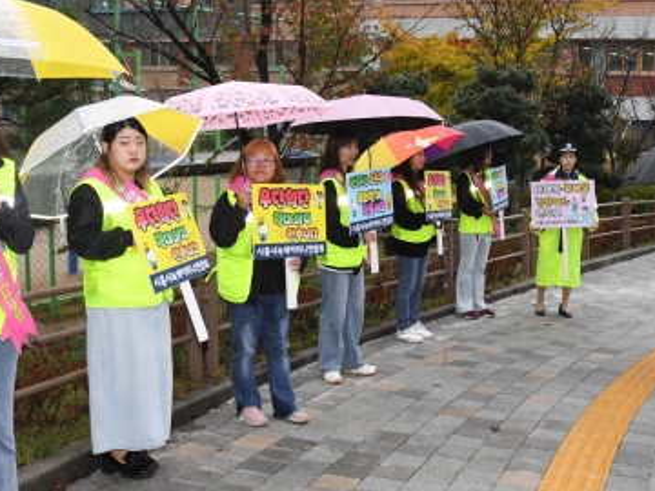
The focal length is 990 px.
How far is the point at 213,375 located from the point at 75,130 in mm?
2661

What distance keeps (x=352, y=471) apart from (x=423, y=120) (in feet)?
12.6

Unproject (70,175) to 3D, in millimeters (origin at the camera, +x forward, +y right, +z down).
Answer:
(5260, -1354, -370)

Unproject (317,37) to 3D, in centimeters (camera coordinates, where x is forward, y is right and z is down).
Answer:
(906, -9, -192)

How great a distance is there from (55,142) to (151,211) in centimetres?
56

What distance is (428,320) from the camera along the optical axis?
9690mm

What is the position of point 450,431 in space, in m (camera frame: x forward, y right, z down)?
(5.98, 0.75, 1.13)

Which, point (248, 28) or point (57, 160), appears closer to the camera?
point (57, 160)

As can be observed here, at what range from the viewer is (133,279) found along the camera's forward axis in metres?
4.80

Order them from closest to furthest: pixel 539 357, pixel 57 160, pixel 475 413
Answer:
1. pixel 57 160
2. pixel 475 413
3. pixel 539 357

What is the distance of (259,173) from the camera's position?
5867 mm

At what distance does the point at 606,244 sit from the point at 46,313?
1025 centimetres

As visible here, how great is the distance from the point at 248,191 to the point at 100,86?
355cm

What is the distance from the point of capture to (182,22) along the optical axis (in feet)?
27.6

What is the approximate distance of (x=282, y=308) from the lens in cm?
595

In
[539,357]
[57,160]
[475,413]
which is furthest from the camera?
[539,357]

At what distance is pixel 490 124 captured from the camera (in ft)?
31.3

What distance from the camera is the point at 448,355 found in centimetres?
818

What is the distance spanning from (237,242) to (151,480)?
1425 millimetres

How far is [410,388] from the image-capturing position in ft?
23.0

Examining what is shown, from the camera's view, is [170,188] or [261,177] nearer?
[261,177]

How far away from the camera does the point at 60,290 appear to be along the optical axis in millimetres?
5749
